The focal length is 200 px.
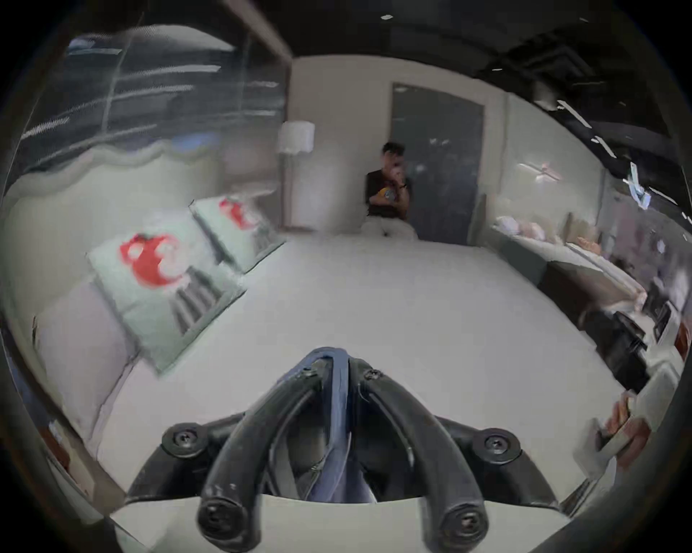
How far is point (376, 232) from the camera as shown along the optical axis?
158.4 centimetres

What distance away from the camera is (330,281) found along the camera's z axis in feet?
2.572

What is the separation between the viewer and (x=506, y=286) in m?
0.800

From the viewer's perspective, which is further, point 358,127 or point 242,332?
point 358,127

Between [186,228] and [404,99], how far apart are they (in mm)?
2913

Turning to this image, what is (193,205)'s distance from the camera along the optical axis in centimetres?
69.6

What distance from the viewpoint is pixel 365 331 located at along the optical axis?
1.786 ft

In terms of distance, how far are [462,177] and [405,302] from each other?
8.981 feet

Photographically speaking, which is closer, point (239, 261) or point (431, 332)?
point (431, 332)

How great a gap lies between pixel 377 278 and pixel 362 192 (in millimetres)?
2137

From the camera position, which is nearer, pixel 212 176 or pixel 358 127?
pixel 212 176

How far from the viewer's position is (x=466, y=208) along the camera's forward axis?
2.628m

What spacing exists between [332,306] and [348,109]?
269.8cm

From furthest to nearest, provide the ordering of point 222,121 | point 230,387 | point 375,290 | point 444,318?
point 222,121 → point 375,290 → point 444,318 → point 230,387

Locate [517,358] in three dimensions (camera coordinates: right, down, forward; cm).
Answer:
(49.1, 23.6, 42.2)

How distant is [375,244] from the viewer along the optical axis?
1181mm

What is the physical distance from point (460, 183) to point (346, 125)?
1778 millimetres

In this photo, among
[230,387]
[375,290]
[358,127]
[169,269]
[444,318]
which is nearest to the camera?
[230,387]

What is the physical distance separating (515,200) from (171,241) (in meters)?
3.851

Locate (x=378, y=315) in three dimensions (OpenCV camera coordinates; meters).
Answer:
(0.097, 0.119, 0.610)

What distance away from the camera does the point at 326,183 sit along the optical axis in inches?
100.96

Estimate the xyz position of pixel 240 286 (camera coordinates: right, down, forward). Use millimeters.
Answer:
(-381, 36, 673)

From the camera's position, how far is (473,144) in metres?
2.164
